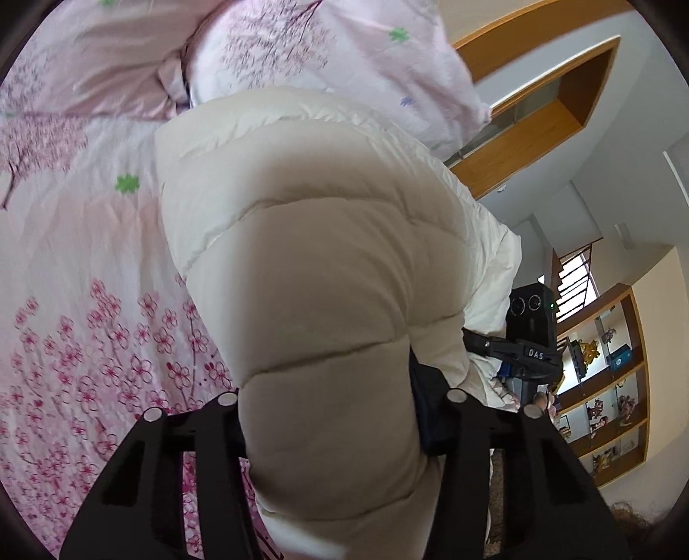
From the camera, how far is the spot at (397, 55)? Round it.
9 in
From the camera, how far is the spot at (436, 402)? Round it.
3 in
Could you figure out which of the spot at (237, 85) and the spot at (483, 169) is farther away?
the spot at (483, 169)
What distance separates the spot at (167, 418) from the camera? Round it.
3 in
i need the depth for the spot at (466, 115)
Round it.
14 in
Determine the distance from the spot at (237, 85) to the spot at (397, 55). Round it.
7 in
